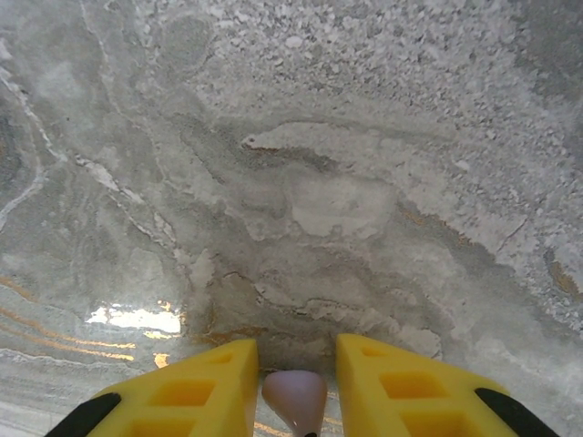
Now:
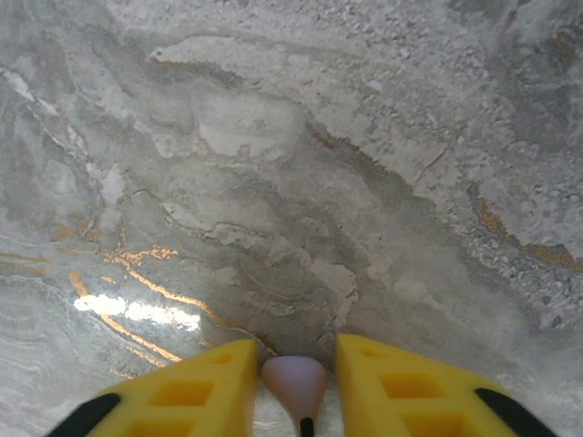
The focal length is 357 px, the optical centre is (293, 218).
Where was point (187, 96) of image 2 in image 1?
[280, 181]
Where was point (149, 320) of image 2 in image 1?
hidden
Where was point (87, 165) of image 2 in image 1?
[175, 251]
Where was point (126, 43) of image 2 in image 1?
[216, 131]
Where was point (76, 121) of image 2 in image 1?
[164, 209]
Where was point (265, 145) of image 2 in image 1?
[357, 224]
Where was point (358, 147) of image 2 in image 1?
[446, 223]
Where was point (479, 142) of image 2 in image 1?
[556, 212]
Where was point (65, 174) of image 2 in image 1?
[151, 261]
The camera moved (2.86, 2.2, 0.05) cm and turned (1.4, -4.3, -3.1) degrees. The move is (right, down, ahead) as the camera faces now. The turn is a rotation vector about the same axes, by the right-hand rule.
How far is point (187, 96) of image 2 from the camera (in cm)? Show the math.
In image 1: (280, 181)
Lens distortion: small
Corrected for the turn = (280, 181) rotated by (-1.4, 4.3, 3.1) degrees = (309, 190)
Disparity in x = 309 - 187 = 122 px
Pixels from centre = 309 - 293 = 16 px
Depth = (focal length * move right - pixels from centre * move ahead) / disparity = (357 * 2.86 - 16 * 0.05) / 122 = (1021.02 - 0.8) / 122 = 1020.22 / 122 = 8.4 cm
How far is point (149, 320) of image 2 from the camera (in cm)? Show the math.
In image 1: hidden, so can't triangulate
Depth: about 9.5 cm
